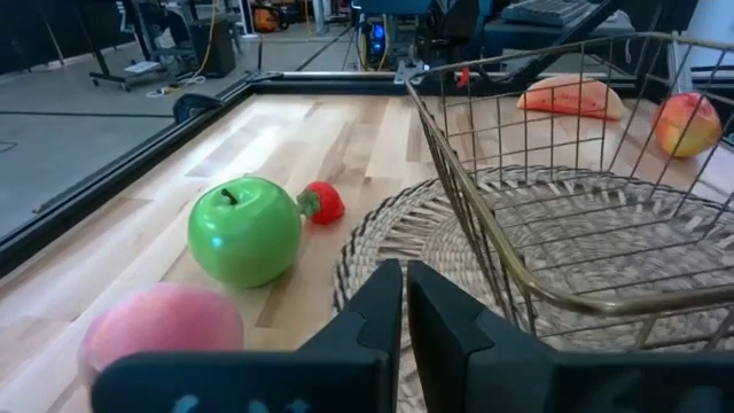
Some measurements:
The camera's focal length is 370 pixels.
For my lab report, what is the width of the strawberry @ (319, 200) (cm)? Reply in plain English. Around 3.7 cm across.
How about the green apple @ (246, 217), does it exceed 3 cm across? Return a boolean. true
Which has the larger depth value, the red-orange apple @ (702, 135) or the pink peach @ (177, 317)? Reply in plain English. It would be the red-orange apple.
